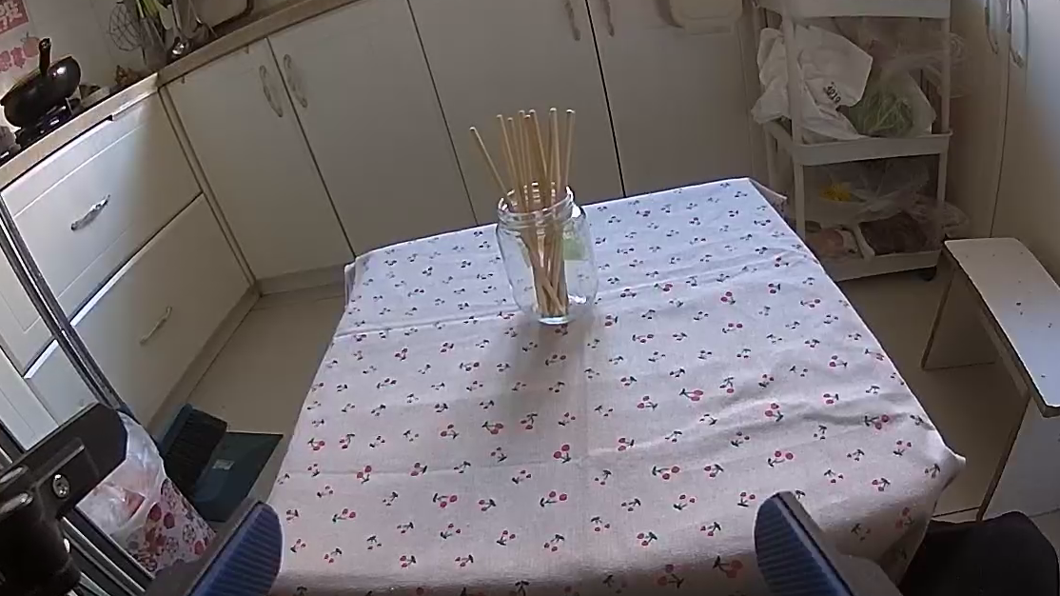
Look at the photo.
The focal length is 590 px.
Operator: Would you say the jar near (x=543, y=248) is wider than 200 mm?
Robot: no
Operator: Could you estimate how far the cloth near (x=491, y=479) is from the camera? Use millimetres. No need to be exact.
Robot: 422
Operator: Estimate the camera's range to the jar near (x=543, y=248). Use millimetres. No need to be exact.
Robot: 511
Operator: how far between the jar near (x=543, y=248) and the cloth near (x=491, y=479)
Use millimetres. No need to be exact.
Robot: 207
